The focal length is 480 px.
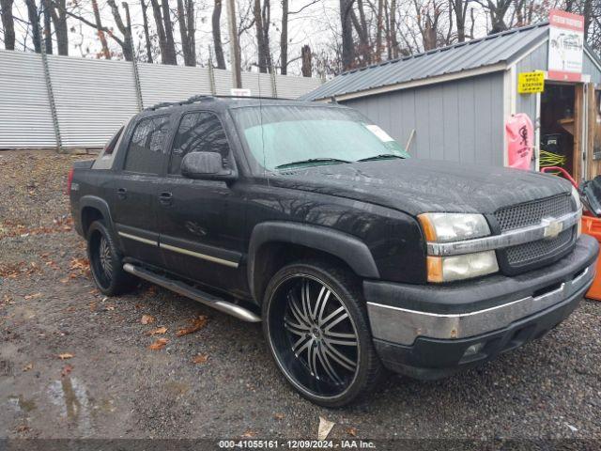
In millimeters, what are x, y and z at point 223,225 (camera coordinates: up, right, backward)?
(3, -551, -3436)

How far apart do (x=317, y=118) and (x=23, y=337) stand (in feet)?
10.6

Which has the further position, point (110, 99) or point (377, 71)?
point (110, 99)

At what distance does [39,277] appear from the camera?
625cm

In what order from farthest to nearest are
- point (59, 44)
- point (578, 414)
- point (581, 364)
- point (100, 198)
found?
point (59, 44), point (100, 198), point (581, 364), point (578, 414)

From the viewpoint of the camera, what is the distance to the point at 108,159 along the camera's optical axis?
5055 millimetres

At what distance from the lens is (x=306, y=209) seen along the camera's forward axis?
283cm

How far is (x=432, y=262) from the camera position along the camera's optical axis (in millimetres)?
2342

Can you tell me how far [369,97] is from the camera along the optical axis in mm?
9375

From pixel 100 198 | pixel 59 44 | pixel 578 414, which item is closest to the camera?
pixel 578 414

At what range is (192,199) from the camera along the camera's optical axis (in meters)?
3.69

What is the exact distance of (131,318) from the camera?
4.65 meters

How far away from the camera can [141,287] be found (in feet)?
18.1

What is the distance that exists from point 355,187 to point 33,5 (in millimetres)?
20934

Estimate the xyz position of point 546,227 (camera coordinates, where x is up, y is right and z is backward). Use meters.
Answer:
(-0.01, 1.38, -2.72)

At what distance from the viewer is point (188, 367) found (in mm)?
3582

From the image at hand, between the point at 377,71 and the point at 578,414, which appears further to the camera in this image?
the point at 377,71

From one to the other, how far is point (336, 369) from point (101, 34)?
989 inches

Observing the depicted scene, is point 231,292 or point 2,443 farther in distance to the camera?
point 231,292

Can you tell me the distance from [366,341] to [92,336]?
2.75 meters

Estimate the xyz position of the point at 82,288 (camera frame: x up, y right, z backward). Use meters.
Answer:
(-0.75, -2.58, -5.70)

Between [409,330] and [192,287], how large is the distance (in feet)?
7.17

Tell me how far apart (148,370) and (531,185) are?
2.91 meters
